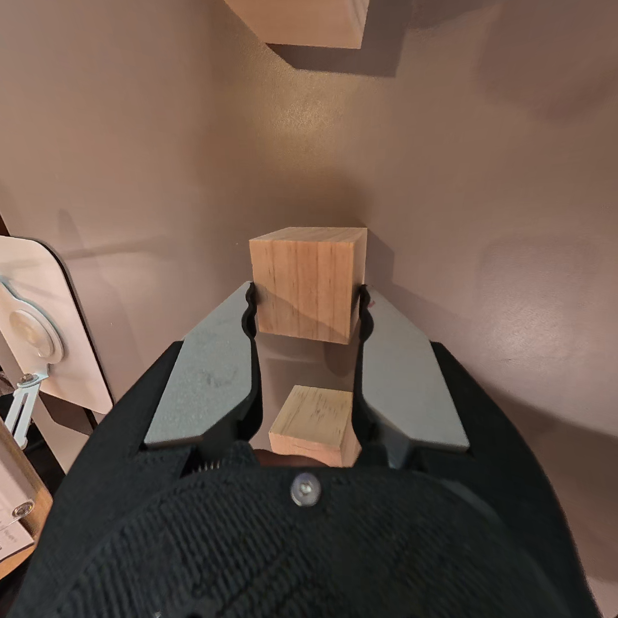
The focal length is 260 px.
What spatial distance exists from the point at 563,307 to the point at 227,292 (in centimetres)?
21.1

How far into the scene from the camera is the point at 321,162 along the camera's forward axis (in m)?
0.147

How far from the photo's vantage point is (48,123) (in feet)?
0.635

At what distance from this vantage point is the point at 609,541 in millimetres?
185

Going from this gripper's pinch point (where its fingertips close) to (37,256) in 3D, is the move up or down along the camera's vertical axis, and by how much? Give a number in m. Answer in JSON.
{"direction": "up", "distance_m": 0.038}

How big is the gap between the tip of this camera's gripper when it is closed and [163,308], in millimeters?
156

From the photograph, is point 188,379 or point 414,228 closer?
point 188,379

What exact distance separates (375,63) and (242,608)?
18.5 cm

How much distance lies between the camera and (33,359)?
339 mm

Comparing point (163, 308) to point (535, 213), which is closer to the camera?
point (535, 213)

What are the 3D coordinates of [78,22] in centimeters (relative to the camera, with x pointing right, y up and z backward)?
(-14.0, 17.4, -15.8)

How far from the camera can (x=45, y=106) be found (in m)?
0.189

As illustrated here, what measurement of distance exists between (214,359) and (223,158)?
0.138 m

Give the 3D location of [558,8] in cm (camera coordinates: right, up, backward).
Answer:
(9.6, 11.5, -10.0)

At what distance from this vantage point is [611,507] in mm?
174

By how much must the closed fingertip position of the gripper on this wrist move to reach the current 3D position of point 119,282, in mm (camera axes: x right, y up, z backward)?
(-175, 10, -87)

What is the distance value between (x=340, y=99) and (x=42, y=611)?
0.188 metres

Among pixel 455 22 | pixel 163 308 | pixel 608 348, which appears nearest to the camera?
pixel 455 22

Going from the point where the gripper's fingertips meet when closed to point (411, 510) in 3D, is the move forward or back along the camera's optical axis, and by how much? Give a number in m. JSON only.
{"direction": "back", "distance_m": 0.106}

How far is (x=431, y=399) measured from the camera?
0.072 meters

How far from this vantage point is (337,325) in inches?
5.02

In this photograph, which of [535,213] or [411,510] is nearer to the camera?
[411,510]

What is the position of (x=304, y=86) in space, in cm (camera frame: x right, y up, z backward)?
(-0.2, 11.6, -13.5)

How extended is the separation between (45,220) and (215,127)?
203 millimetres

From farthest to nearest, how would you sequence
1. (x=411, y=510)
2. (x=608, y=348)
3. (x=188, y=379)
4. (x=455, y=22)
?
(x=608, y=348), (x=455, y=22), (x=188, y=379), (x=411, y=510)

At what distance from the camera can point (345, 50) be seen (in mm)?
124

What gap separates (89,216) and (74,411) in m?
0.321
